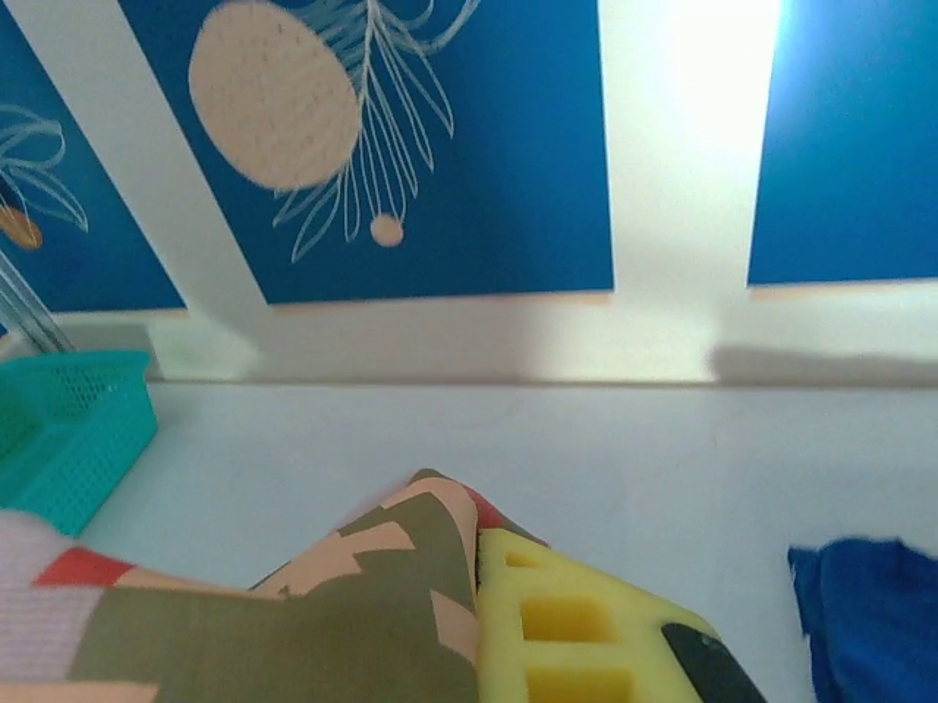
Compared with the fingertips, the cloth at [868, 593] sits off to the side by 267 millimeters to the right.
The TCP, moving up or down in the tool frame to center on the cloth at [868, 593], needs to go 246 millimeters down.
The gripper's remaining advance to be level with the cloth at [868, 593] is 203 millimeters.
